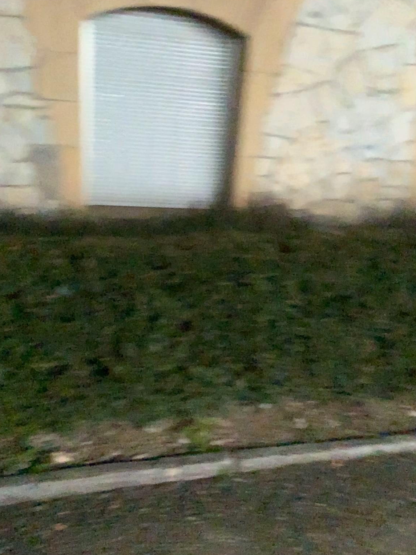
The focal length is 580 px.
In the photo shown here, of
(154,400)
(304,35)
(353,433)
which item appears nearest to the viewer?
(154,400)

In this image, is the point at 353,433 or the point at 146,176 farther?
the point at 146,176

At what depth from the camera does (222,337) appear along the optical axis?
6.57 ft

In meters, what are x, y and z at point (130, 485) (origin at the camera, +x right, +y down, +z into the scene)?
(-0.27, 0.71, 1.99)

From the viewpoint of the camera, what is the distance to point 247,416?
231 centimetres

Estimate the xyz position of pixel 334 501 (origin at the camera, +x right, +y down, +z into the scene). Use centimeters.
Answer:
(44, 78, 199)

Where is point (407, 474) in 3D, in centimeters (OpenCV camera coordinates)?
(75, 73, 213)

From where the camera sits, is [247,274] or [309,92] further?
[309,92]

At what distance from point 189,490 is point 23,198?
326 cm

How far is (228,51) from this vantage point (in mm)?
4777

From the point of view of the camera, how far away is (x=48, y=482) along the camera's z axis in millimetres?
1973

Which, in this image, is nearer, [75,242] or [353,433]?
[75,242]

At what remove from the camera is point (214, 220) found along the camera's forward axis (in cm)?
372

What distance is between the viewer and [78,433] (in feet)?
6.75

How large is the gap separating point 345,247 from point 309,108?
307 cm

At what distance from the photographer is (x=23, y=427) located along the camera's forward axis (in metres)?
1.96

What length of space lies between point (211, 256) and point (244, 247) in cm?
15

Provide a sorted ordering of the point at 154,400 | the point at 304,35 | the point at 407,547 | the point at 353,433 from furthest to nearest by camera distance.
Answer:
the point at 304,35 > the point at 353,433 > the point at 154,400 > the point at 407,547

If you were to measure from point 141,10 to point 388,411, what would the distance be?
3.55 metres

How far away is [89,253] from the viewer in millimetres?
1875

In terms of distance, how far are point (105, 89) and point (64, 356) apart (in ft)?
10.6

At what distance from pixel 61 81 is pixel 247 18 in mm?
1550

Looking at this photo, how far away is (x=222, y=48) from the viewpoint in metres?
4.76
